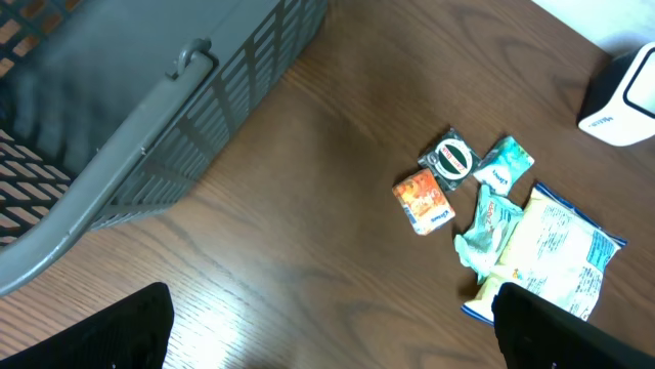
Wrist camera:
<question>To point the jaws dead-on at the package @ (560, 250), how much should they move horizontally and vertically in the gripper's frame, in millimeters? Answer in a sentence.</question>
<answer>It's 294 mm right and 188 mm down in the gripper's frame.</answer>
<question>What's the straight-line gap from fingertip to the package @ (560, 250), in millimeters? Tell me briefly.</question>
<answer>Measured from the fingertips, the package @ (560, 250) is 442 mm away.</answer>
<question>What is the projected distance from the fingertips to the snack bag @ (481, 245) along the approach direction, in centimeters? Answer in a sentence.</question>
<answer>The snack bag @ (481, 245) lies ahead of the gripper tips, along the gripper axis, by 28.7 cm.</answer>
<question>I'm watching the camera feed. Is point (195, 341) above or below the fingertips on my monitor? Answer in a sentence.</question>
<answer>In the picture, point (195, 341) is below the fingertips.</answer>
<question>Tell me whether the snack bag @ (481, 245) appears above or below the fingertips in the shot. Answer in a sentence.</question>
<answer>The snack bag @ (481, 245) appears above the fingertips in the shot.</answer>
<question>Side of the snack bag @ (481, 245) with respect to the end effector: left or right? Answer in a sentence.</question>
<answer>To grasp the snack bag @ (481, 245), the jaws have to slide right.</answer>
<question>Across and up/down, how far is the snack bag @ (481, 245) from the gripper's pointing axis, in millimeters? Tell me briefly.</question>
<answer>It's 200 mm right and 192 mm down.</answer>
